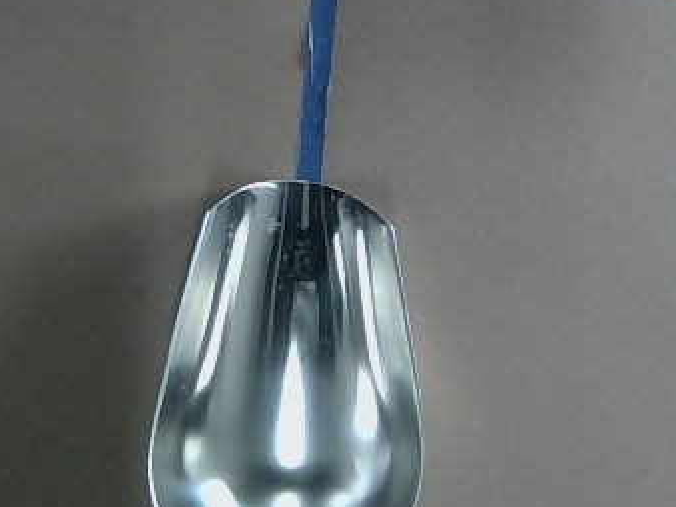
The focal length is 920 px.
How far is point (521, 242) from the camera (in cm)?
36.1
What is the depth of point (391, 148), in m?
0.356
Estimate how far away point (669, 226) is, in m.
0.362
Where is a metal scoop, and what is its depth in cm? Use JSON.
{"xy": [284, 444], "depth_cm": 33.9}
